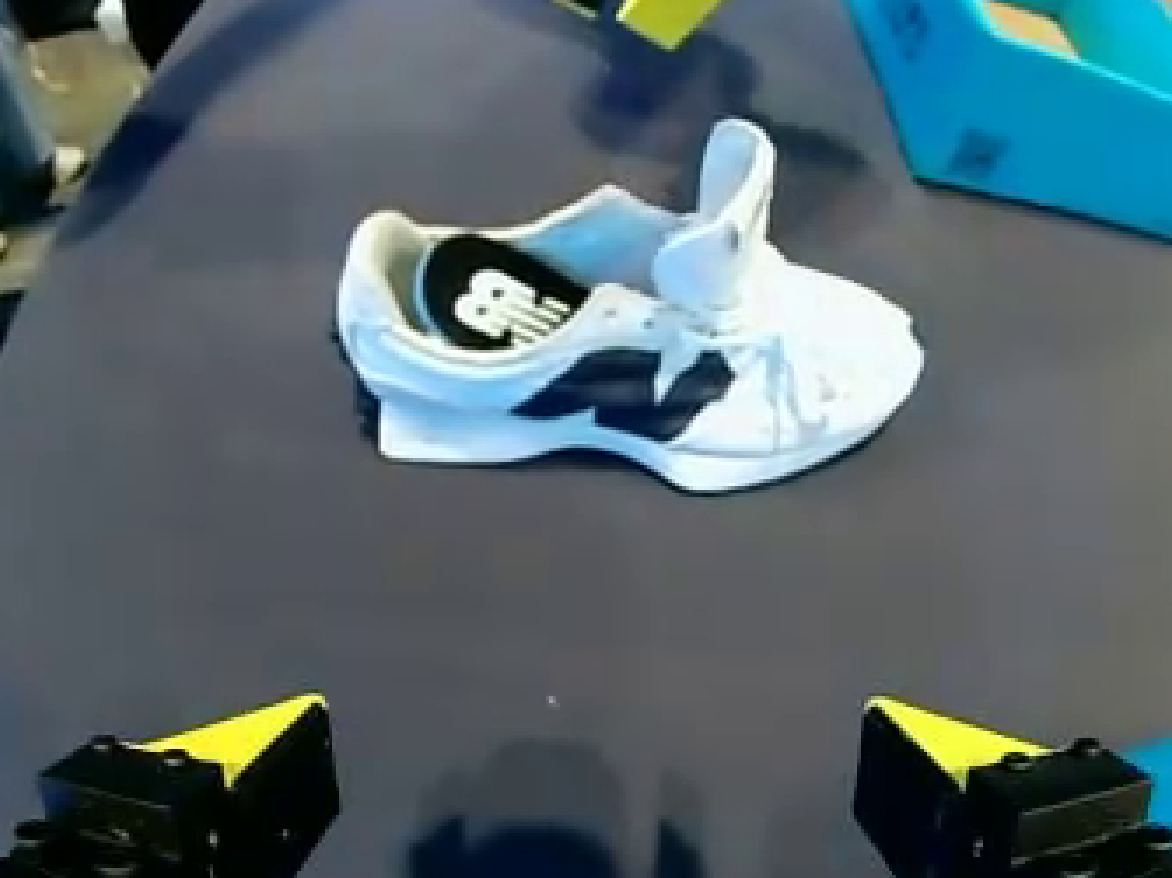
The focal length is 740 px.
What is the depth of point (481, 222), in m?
0.441
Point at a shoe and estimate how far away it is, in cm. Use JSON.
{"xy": [662, 337], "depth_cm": 30.4}
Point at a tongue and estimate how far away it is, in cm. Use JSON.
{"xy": [708, 257], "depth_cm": 25.5}
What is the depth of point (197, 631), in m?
0.321
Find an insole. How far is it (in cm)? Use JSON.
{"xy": [491, 299], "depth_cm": 32.1}
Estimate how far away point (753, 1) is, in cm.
58.7
